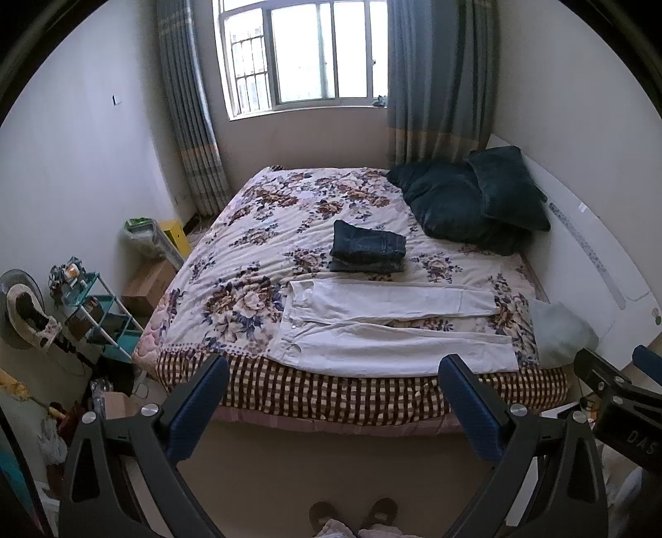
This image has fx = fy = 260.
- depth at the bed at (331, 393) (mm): 739
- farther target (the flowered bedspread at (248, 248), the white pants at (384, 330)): flowered bedspread
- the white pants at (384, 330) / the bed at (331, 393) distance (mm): 300
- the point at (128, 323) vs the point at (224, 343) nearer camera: point at (224, 343)
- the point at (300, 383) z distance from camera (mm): 764
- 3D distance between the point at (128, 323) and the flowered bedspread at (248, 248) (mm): 993
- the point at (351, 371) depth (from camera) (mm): 780
